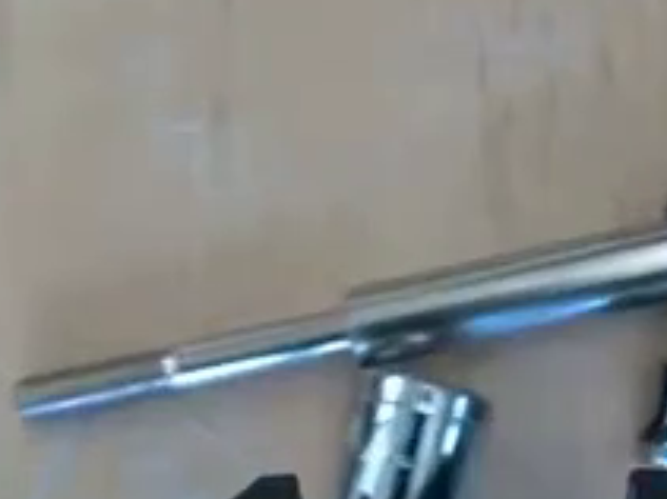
* **estimated depth of the surface at x=67, y=336 (cm):** 13
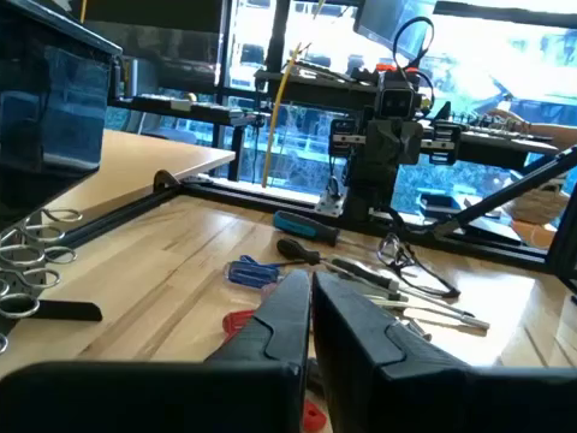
* **estimated depth of the surface at x=84, y=184 (cm):** 80
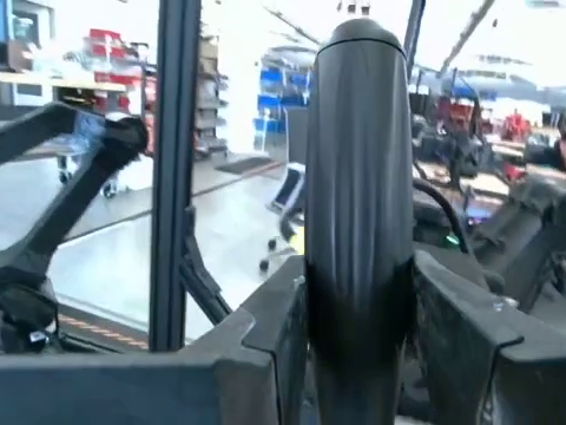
* **estimated depth of the surface at x=557, y=23 (cm):** 380
